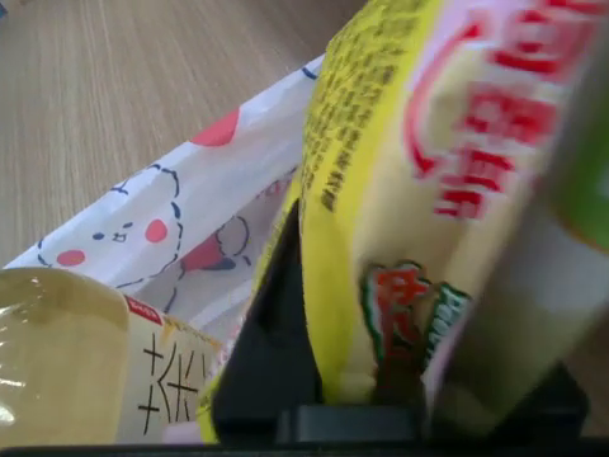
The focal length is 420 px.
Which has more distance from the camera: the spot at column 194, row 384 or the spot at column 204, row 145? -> The spot at column 204, row 145 is further.
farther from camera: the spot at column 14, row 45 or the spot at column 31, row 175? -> The spot at column 14, row 45 is farther.
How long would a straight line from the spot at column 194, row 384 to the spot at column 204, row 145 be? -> They're about 10.1 cm apart.
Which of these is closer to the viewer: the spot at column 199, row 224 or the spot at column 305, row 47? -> It looks like the spot at column 199, row 224 is nearer.
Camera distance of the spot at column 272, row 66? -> Roughly 33.4 cm.
